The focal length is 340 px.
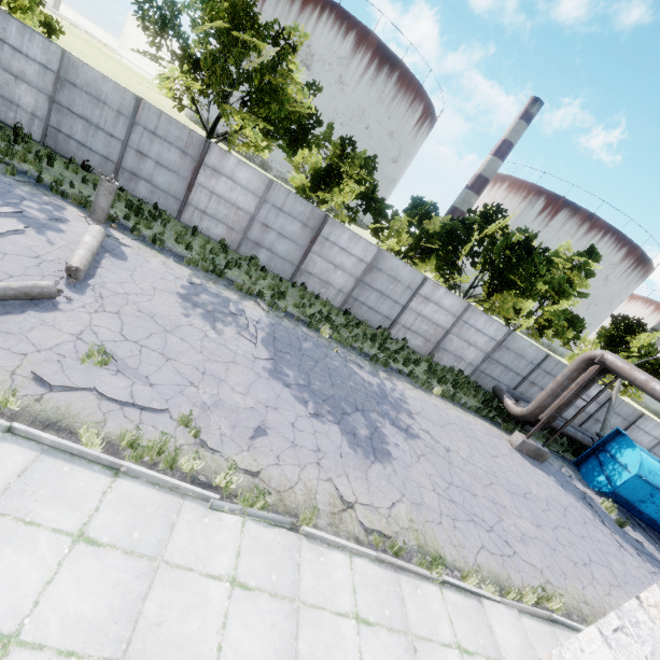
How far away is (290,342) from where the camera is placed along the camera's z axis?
455 inches

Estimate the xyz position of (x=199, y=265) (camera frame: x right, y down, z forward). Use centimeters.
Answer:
(-472, -234, 1243)

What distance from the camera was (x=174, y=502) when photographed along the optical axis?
200 inches

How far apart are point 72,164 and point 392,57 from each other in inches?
2825

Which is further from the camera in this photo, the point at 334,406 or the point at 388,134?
the point at 388,134

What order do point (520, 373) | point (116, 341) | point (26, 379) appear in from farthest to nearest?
1. point (520, 373)
2. point (116, 341)
3. point (26, 379)

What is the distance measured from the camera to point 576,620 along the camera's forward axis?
25.7ft

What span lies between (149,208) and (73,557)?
14.4 m

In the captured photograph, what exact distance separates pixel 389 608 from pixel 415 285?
556 inches

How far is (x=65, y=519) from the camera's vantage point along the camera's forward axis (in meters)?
4.18

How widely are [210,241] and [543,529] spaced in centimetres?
1610

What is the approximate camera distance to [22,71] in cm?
1306

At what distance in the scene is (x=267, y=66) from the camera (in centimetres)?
1341

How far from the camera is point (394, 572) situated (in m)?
6.21

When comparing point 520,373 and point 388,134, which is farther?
point 388,134

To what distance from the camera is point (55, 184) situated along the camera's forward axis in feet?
37.4

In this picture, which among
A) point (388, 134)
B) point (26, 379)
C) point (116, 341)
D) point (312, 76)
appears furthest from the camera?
point (388, 134)

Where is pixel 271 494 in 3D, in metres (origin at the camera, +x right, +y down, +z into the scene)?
(-0.94, 2.67, 5.58)

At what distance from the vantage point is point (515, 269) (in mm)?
19238

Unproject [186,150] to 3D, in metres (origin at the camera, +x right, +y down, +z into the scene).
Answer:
(-6.00, -7.53, 14.34)

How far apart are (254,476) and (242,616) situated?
213cm

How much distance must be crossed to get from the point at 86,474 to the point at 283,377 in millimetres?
5287

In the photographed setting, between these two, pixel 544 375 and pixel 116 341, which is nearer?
pixel 116 341
